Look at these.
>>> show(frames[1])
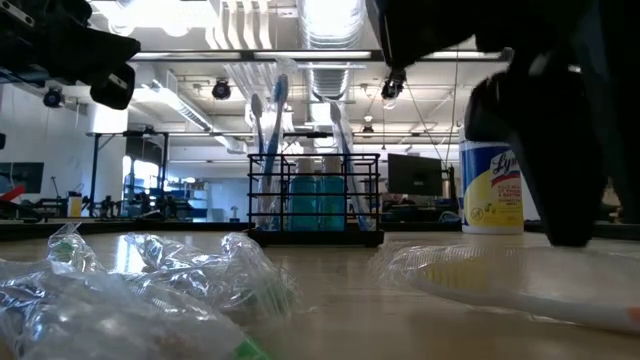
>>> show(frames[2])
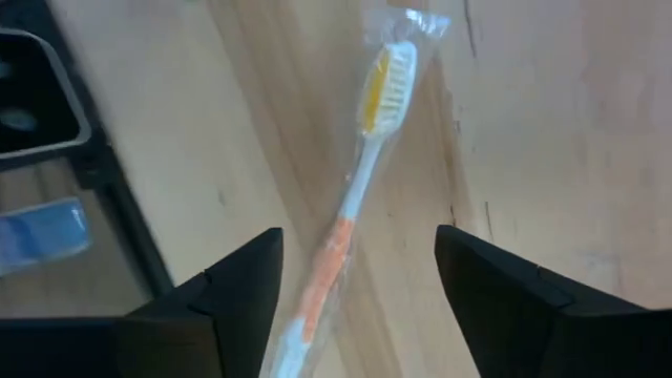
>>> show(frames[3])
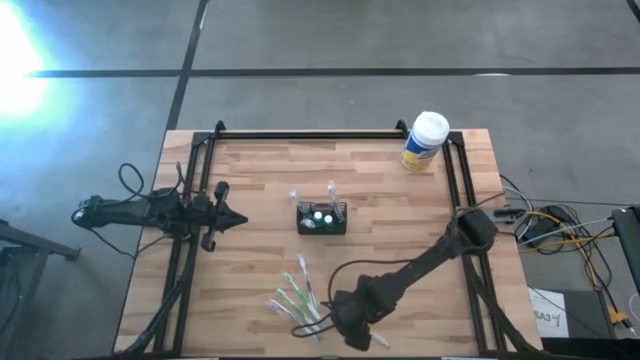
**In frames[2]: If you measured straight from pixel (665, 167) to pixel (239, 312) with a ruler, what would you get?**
Close to 13.8 cm.

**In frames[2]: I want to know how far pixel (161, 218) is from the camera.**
Depth: 15.2 cm.

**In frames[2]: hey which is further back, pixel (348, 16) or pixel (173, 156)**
Pixel (173, 156) is further.

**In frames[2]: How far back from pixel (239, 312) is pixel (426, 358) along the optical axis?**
Around 8.7 cm deeper.

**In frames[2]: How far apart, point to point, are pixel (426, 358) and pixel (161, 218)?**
roughly 13.6 cm

